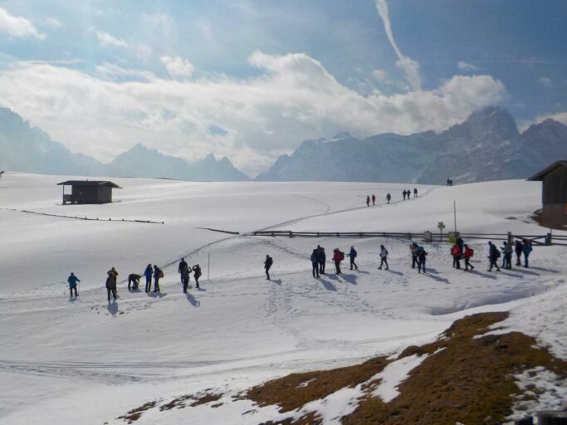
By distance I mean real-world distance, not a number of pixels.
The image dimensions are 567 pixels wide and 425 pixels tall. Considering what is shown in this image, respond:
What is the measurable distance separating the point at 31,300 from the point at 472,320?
20442 mm

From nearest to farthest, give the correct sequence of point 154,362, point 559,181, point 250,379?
point 250,379 < point 154,362 < point 559,181

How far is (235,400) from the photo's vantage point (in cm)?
1167

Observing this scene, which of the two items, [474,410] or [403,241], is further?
[403,241]

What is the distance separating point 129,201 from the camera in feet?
252

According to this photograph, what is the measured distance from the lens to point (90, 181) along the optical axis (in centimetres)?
7530

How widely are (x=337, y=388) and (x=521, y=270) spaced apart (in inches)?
756

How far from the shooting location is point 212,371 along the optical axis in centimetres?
1549

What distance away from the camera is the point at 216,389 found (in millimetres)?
12929

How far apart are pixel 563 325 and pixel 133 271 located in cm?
2547

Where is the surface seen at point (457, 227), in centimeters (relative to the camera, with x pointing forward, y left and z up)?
(3884, -1341, -119)

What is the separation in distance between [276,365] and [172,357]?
436 centimetres

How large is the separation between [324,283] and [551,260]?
12.8 m

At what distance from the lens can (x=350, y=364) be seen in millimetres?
13587

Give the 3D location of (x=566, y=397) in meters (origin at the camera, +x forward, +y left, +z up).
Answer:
(7.11, -4.00, -2.61)

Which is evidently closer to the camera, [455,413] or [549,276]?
[455,413]

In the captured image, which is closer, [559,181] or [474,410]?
[474,410]

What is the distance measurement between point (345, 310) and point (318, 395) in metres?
11.2

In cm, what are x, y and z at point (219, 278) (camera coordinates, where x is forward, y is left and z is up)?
(2775, 355, -366)

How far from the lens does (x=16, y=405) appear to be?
1400 cm

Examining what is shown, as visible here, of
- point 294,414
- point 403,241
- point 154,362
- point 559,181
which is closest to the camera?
point 294,414

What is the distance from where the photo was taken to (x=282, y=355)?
16.2 m

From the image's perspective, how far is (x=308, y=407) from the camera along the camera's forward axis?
9.77 meters
